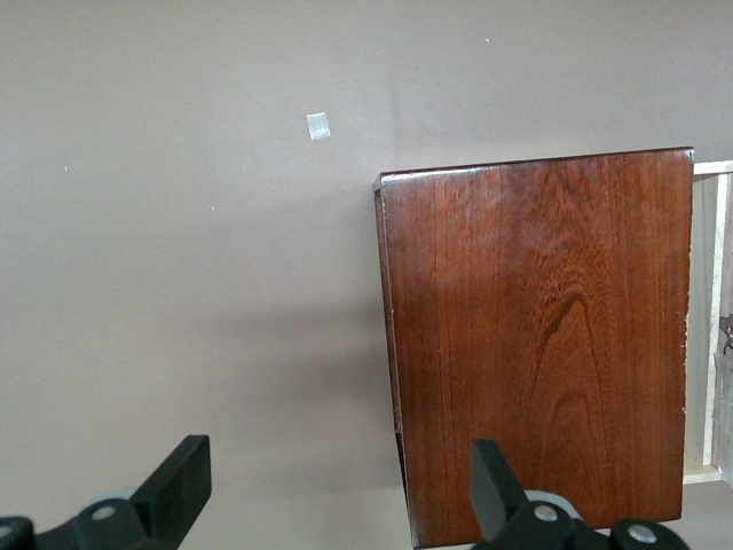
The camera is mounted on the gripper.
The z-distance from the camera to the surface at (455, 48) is 53.1 cm.
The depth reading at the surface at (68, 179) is 54.1 cm.
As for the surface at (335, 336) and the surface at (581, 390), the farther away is the surface at (335, 336).
